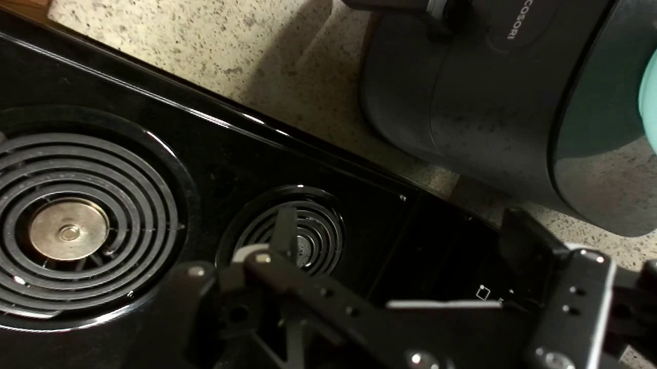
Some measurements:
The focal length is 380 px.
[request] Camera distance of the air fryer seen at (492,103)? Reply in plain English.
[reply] I'd estimate 32.2 cm.
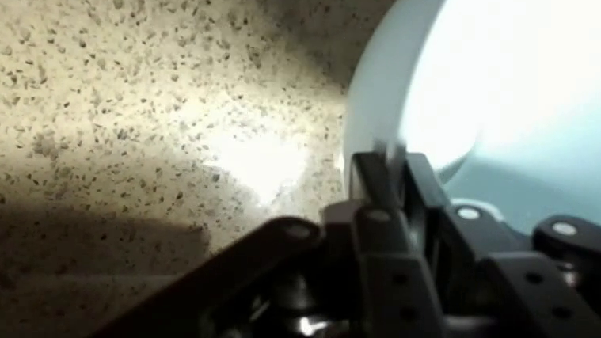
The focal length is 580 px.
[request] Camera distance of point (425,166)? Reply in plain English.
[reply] I'd estimate 15.9 cm.
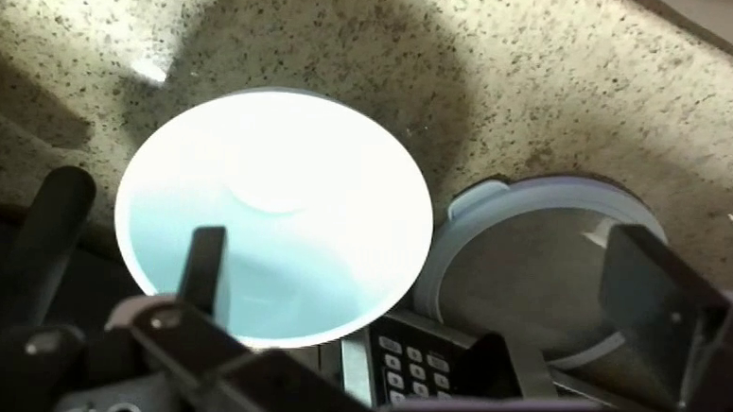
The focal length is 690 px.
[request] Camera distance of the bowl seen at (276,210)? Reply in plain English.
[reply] I'd estimate 47.8 cm.
